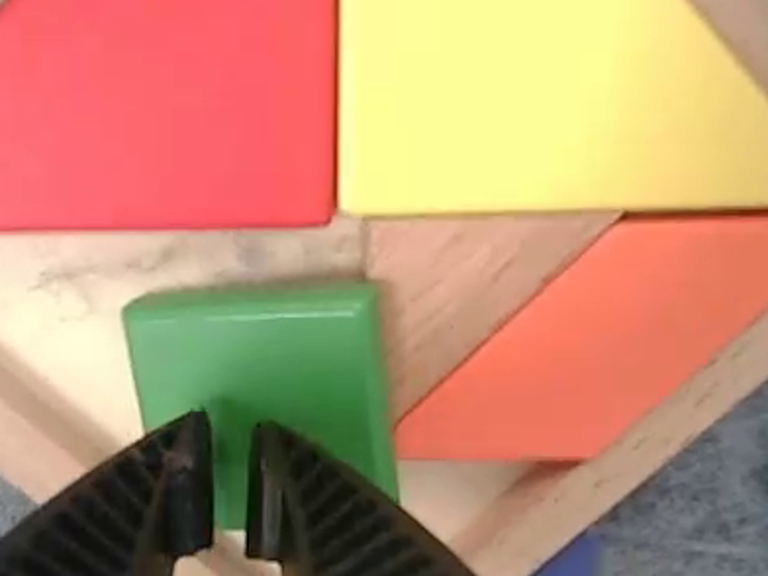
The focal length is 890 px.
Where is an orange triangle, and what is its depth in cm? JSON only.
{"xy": [622, 312], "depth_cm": 12.6}
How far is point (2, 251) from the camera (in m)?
0.129
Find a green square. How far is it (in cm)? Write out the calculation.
Pixel: (259, 361)
Opposite edges: (141, 418), (388, 386)
Size in pixels = √((388 - 141)² + (418 - 386)²) = 249 px
Actual size ≈ 3.6 cm
Distance from the camera = focal length · actual size / size in pixels = 890 · 3.6 / 249 = 12.9 cm
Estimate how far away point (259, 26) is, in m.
0.113
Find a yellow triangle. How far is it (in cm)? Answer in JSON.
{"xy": [543, 48], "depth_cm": 11.5}
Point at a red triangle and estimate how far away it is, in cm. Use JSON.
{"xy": [151, 48], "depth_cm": 11.4}
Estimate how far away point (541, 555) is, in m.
0.138
